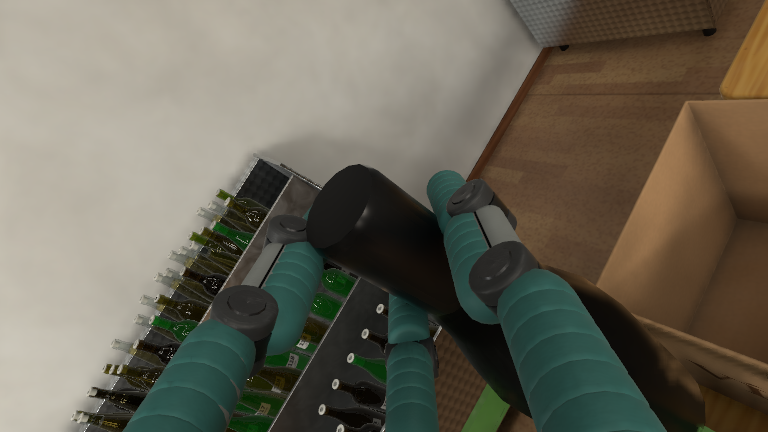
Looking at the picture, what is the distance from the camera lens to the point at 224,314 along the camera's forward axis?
0.09 meters

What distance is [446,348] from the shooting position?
1209 mm

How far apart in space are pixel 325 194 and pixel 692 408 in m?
0.26

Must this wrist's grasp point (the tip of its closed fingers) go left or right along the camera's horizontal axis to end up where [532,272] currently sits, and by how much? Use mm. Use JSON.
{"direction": "right", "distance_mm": 26}

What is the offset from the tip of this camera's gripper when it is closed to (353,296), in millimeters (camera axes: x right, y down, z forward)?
(-97, 235, 1122)

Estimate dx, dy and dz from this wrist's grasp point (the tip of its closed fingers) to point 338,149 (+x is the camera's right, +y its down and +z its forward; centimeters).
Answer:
(-19.4, -28.9, 160.5)

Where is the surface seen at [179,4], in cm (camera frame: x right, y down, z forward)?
(-65.5, -67.8, 135.7)

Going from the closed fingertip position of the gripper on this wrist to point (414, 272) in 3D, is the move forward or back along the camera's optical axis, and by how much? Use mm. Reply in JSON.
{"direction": "back", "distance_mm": 35}

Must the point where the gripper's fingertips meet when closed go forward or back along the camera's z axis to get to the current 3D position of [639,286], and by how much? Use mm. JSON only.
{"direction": "forward", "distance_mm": 344}

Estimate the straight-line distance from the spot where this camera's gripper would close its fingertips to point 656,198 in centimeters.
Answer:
44.9

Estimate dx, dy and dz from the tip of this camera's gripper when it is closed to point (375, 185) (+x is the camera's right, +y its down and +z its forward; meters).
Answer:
(-0.006, -0.019, -0.046)

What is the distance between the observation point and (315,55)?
162.9 centimetres

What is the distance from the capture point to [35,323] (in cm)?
134.7

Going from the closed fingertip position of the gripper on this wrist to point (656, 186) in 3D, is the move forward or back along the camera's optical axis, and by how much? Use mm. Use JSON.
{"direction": "forward", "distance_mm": 317}

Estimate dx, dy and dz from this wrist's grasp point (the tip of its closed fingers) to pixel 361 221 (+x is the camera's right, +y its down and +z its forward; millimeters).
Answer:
(-10, -9, -50)

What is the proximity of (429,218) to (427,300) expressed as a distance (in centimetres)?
2.9

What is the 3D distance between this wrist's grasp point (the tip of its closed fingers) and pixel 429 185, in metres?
0.03

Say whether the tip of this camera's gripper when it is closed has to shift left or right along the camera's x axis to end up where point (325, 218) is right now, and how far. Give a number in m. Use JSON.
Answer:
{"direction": "left", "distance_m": 0.022}

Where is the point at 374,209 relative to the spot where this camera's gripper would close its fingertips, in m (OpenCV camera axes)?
(-0.007, -0.012, -0.049)

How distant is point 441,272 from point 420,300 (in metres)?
0.01
